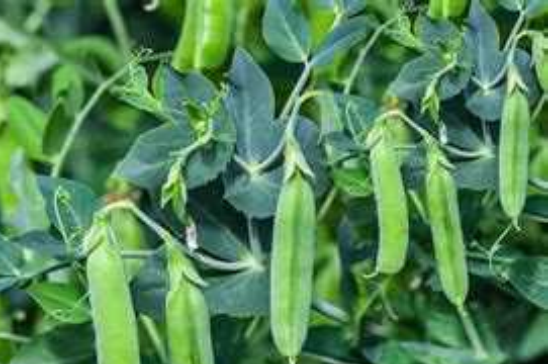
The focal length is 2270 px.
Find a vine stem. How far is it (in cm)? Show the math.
Position in the image: (92, 106)
Edge pixels: (49, 172), (156, 53)
Span in pixels = sqrt((156 - 49)**2 + (172 - 53)**2) = 160 px
Real span ~ 6.0 cm
Distance from the camera = focal length * real span / span in pixels = 2270 * 6.0 / 160 = 85.1 cm
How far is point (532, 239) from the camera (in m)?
0.860
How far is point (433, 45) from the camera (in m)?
0.768
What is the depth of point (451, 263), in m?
0.750
